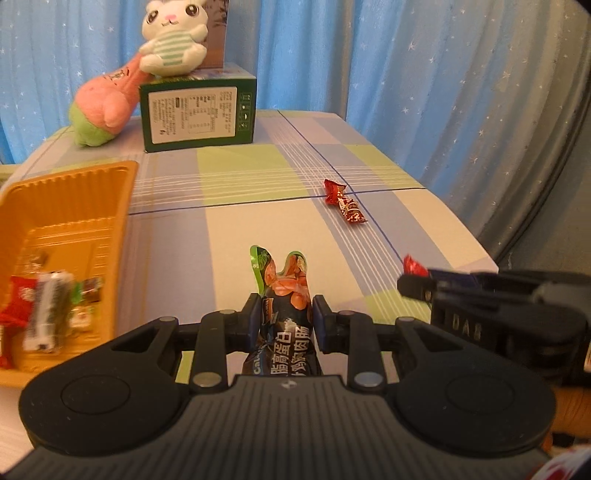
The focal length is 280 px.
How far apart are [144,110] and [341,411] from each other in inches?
19.20

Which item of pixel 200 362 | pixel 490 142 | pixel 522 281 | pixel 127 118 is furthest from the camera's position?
pixel 490 142

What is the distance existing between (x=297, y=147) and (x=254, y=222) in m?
0.235

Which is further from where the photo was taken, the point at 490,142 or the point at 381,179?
the point at 490,142

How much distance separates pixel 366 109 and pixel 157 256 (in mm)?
776

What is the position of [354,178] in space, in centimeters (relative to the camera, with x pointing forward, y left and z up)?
(44.8, -11.1, 9.3)

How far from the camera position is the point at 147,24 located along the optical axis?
0.335 m

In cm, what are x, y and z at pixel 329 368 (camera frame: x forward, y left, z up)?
(21.0, -3.4, -11.3)

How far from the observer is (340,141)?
1.850 ft

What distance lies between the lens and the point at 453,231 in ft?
1.248

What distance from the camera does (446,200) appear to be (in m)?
1.013

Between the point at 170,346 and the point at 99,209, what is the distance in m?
0.303

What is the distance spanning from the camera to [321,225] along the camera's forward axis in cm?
34.9

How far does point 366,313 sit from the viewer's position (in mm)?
259

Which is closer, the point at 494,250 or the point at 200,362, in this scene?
the point at 200,362

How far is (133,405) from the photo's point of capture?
0.045 metres

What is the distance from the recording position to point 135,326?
0.695ft

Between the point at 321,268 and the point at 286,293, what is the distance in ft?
0.507

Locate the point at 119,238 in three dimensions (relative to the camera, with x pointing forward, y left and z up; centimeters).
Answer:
(20.2, 14.2, -0.4)

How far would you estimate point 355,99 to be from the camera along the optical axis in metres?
0.757

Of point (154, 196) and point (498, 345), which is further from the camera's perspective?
point (154, 196)

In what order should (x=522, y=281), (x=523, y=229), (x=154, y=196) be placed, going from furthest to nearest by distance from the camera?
(x=523, y=229) > (x=154, y=196) > (x=522, y=281)

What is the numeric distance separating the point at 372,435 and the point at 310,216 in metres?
0.323
